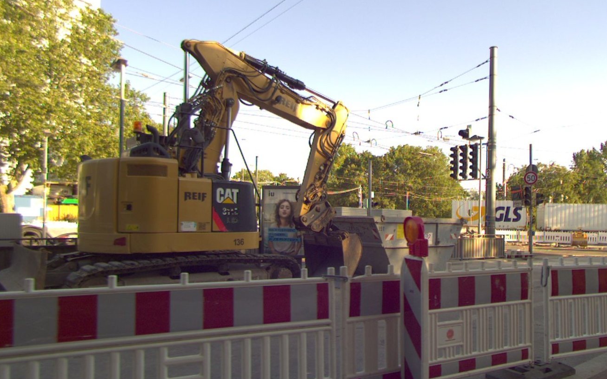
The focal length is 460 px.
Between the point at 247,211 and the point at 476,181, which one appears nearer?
the point at 247,211

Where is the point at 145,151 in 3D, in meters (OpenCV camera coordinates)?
(-2.26, -0.52, 6.96)

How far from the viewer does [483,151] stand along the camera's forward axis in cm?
1797

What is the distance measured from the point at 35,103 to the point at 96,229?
27518 millimetres

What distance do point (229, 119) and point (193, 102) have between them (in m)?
0.80

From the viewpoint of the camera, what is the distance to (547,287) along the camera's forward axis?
4.13 metres

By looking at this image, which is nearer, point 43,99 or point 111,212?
point 111,212

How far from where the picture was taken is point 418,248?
3.42 m

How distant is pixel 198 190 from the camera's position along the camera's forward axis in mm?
7387

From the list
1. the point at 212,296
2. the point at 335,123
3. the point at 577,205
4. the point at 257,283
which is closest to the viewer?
the point at 212,296

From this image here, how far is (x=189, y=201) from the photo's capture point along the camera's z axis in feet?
23.8

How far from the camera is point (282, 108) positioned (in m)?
9.57

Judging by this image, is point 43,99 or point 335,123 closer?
point 335,123

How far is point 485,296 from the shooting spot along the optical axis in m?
4.01

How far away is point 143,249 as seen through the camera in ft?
24.9

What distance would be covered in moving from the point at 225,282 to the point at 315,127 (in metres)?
4.00

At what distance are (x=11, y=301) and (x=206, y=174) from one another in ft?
11.9

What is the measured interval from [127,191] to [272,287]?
2.93m

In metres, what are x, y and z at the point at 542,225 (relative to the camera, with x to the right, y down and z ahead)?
(24.48, 3.50, 44.78)

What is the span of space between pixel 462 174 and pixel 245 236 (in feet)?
44.0

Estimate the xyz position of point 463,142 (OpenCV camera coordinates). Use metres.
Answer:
(6.61, -1.87, 18.56)

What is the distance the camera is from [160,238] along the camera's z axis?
6.99 metres

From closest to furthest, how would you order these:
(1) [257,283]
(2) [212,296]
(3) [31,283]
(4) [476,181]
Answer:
(3) [31,283] < (2) [212,296] < (1) [257,283] < (4) [476,181]
